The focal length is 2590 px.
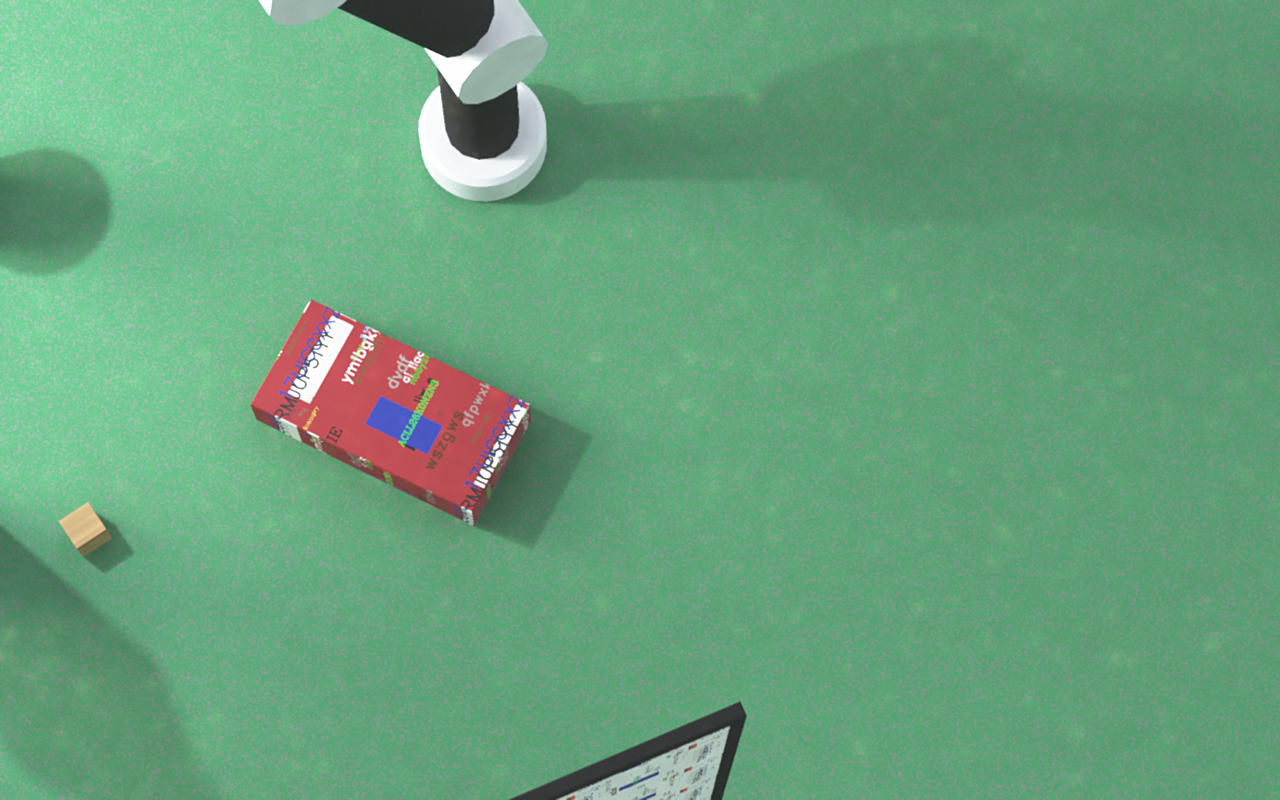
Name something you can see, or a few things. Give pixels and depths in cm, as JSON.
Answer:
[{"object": "cube", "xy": [85, 529], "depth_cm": 173.8}]

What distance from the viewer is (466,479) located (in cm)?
174.1

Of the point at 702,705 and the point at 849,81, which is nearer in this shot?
the point at 702,705

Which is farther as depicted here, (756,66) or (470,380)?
(756,66)

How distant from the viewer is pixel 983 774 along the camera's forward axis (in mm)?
1721

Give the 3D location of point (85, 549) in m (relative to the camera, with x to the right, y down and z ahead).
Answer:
(-0.374, 0.101, 1.746)

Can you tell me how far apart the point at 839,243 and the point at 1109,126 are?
21.8 centimetres

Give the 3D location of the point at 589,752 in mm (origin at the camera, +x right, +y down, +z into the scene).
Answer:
(-34, 235, 1721)

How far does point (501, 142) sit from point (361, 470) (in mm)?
247

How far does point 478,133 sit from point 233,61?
0.22m

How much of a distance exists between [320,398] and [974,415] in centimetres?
45.2

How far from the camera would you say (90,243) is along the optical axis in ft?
5.99

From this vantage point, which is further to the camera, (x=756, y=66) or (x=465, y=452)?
(x=756, y=66)

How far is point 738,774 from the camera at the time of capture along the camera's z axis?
1718 mm

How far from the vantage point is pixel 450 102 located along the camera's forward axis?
1.74 metres

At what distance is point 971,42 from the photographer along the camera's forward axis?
6.192 feet

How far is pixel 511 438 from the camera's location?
1.75 m

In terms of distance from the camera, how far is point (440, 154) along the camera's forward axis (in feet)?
5.95
